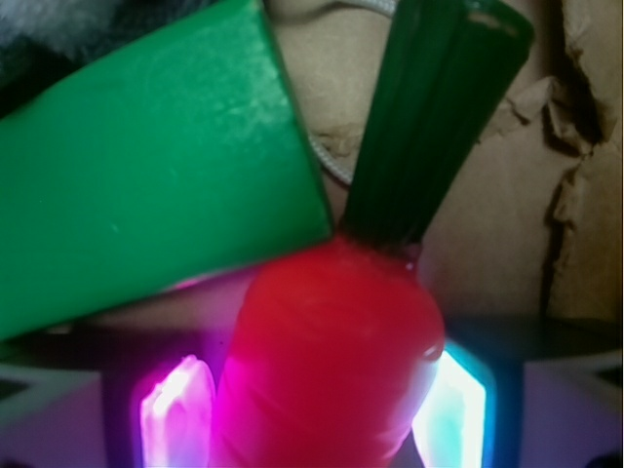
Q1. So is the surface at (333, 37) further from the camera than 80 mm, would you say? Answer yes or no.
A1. no

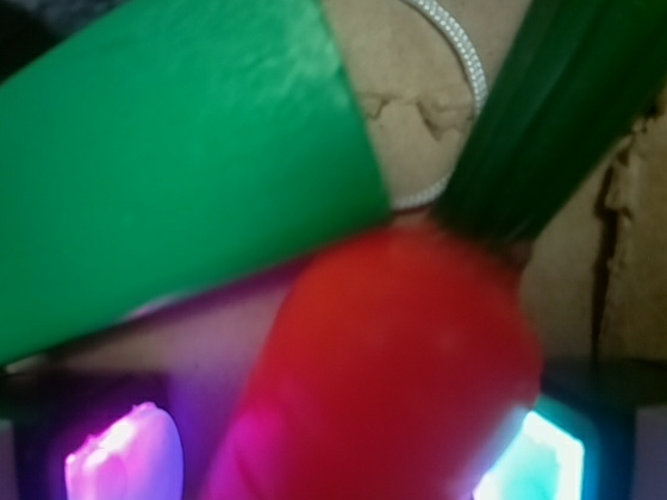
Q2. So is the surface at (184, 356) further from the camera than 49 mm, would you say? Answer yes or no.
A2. yes

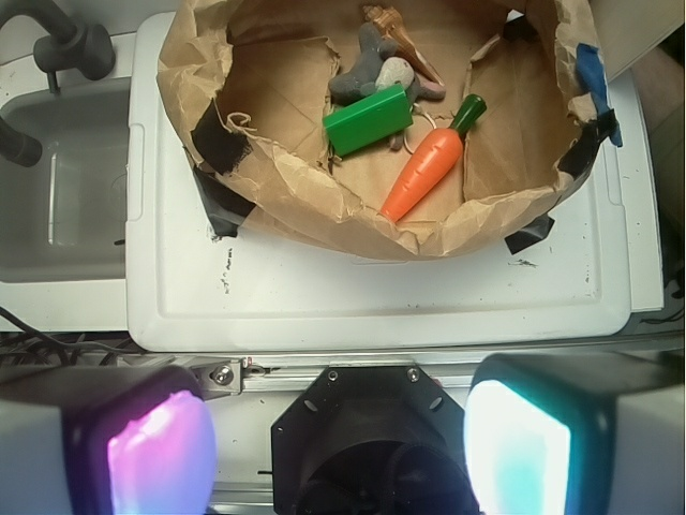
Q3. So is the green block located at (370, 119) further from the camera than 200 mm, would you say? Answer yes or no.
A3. yes

